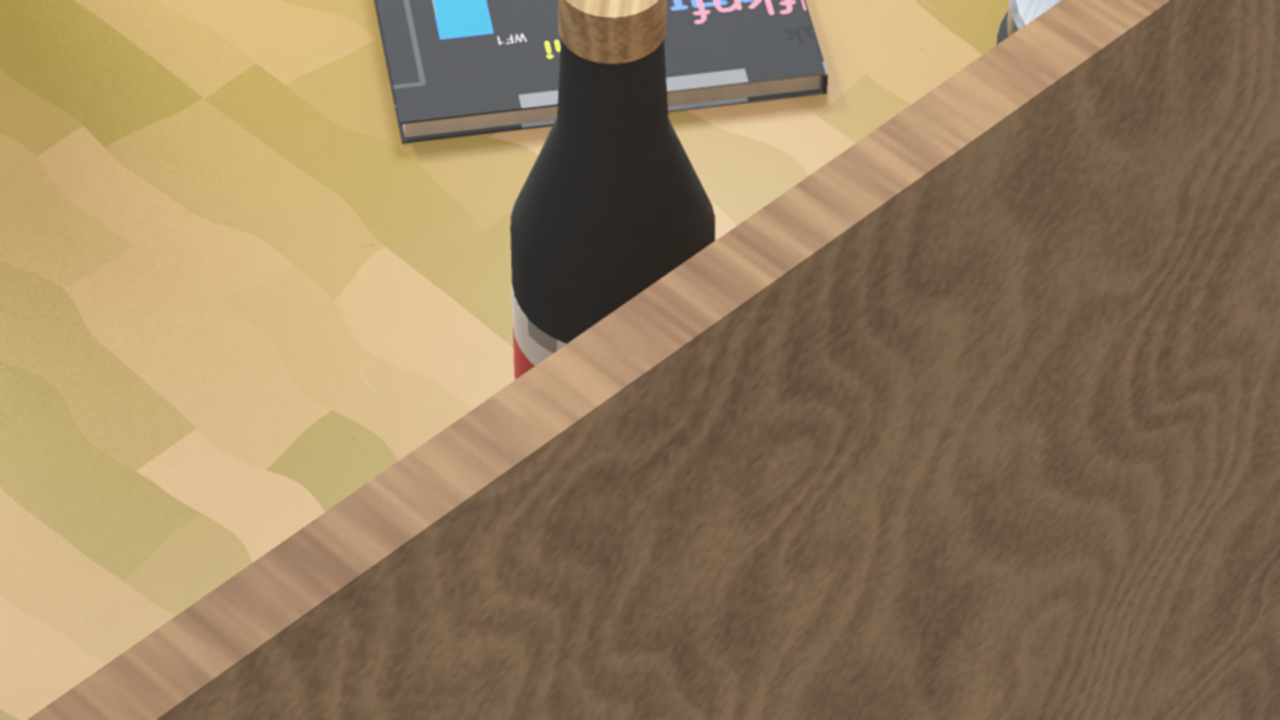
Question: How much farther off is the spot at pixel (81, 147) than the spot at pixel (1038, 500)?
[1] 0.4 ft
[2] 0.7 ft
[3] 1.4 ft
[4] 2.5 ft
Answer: 2

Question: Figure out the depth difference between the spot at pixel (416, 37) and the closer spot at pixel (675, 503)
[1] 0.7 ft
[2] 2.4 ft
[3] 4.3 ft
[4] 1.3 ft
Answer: 4

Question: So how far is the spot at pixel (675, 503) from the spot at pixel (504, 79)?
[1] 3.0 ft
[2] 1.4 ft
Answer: 2

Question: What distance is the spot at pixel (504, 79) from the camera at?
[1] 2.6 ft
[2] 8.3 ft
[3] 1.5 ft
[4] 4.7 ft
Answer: 4

